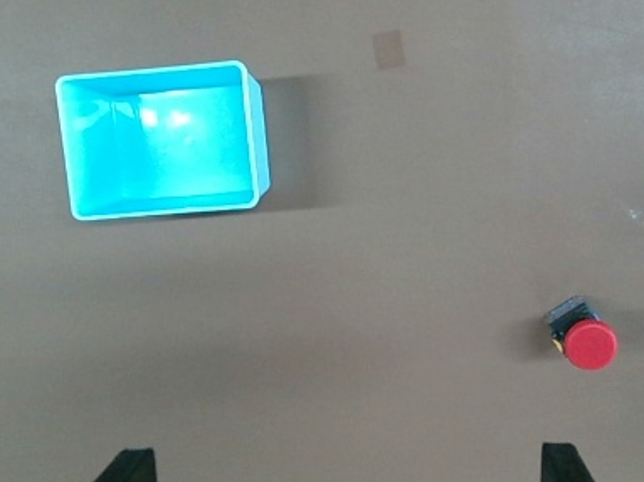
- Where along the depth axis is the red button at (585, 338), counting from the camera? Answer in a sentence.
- The red button at (585, 338) appears at a camera distance of 45.9 centimetres.
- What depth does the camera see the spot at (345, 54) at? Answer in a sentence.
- The photo places the spot at (345, 54) at a depth of 53.0 centimetres.
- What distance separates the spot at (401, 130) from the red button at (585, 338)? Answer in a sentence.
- The estimated distance from the red button at (585, 338) to the spot at (401, 130) is 21.9 centimetres.
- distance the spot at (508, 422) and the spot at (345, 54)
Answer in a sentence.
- A straight line from the spot at (508, 422) to the spot at (345, 54) would be 34.3 centimetres long.
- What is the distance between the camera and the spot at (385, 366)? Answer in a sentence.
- The distance between the lens and the spot at (385, 366) is 56.5 centimetres.
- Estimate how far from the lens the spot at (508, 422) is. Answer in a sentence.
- From the look of it, the spot at (508, 422) is 55.7 centimetres from the camera.
